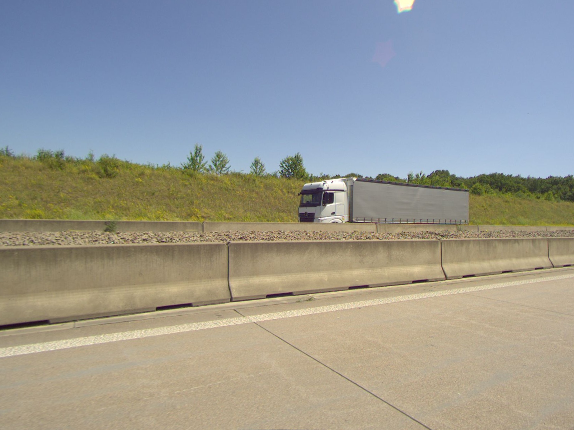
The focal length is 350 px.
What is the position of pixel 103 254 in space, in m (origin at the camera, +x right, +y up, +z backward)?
(-2.78, -0.58, -5.31)

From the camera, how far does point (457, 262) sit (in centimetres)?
989

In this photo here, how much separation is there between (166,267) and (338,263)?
3662mm

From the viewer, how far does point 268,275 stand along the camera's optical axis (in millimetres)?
6858

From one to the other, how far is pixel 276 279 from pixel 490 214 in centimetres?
6062

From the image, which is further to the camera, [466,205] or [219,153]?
[219,153]

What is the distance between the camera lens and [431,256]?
9.29 metres

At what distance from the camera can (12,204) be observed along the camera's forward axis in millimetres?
23875

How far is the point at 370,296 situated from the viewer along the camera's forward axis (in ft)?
22.9

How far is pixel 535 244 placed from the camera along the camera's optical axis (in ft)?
40.5

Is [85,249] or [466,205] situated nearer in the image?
[85,249]

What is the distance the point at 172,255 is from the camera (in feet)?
19.3

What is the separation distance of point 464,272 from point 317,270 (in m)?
5.03

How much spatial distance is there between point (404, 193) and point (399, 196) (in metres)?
0.77

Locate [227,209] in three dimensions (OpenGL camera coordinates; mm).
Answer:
(-5430, 511, -32081)

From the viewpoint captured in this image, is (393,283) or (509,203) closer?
(393,283)

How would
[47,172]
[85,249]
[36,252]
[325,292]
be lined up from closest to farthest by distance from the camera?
[36,252], [85,249], [325,292], [47,172]

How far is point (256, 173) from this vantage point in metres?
43.9

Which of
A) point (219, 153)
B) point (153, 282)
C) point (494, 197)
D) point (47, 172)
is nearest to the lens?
point (153, 282)

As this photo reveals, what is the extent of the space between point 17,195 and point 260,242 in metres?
26.0

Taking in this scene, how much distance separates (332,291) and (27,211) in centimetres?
2466

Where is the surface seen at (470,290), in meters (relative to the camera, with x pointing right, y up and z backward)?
(4.04, -1.59, -7.81)

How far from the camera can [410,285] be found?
8.33 meters
